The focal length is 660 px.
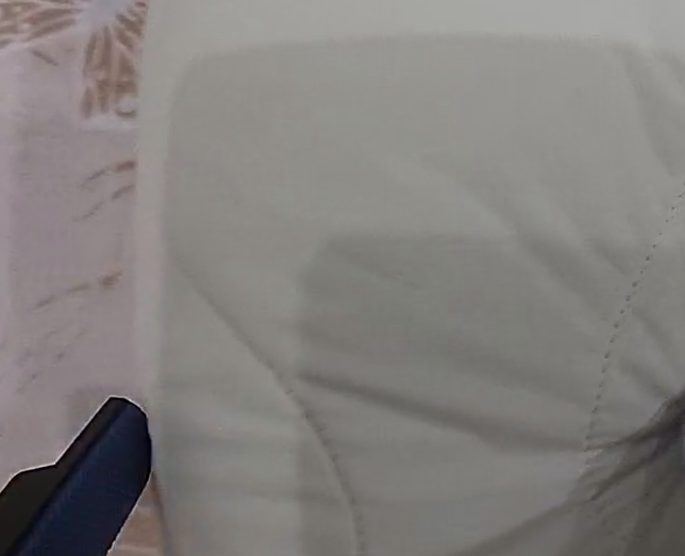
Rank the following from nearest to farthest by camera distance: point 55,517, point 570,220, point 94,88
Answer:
point 55,517, point 570,220, point 94,88

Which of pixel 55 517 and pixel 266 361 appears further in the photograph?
pixel 266 361

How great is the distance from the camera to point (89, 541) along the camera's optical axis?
94 mm

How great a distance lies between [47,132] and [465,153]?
0.460 ft

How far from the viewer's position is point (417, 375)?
10.4 cm

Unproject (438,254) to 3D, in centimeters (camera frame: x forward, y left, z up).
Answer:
(10.3, -1.5, 0.4)

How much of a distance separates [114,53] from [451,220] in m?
0.144

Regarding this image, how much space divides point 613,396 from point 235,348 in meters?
0.065

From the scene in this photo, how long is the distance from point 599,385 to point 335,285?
4.8cm

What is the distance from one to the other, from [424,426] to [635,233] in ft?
0.161

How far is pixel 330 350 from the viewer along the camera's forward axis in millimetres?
105

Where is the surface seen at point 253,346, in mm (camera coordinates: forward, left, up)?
(106, 15, -11)

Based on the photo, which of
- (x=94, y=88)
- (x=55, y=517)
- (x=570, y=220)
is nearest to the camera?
(x=55, y=517)

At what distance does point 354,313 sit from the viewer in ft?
0.342

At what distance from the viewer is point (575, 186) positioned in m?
0.104

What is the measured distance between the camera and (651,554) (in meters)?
0.108

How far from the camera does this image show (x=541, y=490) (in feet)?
0.348

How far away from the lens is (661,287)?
0.107m

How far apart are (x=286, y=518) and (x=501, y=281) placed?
5.4 centimetres

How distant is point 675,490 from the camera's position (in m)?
0.108

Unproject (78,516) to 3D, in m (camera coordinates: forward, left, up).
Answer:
(0.092, 0.041, -0.037)

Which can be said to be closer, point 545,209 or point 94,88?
point 545,209

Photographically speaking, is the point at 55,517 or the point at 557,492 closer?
the point at 55,517
